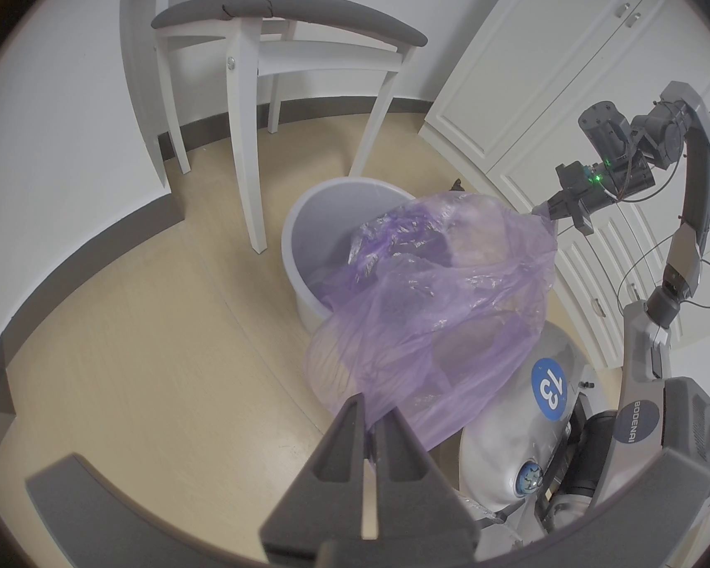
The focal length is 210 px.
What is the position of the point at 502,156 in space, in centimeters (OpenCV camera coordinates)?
(59.8, -52.7, 68.2)

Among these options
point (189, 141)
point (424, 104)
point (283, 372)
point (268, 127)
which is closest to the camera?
point (283, 372)

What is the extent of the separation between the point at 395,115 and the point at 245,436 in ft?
4.637

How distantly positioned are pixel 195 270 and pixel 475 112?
1.108 meters

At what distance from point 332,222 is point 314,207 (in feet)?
0.202

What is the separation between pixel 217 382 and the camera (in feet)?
1.104

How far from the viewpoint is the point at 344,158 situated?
0.677 m

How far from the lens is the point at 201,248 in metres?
0.422

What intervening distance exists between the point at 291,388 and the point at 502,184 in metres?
1.044

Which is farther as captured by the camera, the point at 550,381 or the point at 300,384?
the point at 300,384

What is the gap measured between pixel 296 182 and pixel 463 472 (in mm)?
720

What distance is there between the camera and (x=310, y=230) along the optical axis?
305 millimetres

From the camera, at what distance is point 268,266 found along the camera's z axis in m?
0.455

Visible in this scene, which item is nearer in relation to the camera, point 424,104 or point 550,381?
point 550,381

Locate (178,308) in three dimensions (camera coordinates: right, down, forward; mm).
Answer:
(-359, 49, 361)

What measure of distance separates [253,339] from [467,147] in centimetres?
106.2

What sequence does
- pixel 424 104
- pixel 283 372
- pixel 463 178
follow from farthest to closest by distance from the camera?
pixel 424 104 > pixel 463 178 > pixel 283 372

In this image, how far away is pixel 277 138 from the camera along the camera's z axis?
2.076ft

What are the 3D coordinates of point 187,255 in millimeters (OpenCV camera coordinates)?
(-375, -64, 405)

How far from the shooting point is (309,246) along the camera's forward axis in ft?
1.092

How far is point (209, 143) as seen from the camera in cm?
54.2

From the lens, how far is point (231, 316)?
0.392 meters

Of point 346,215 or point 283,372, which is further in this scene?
point 283,372
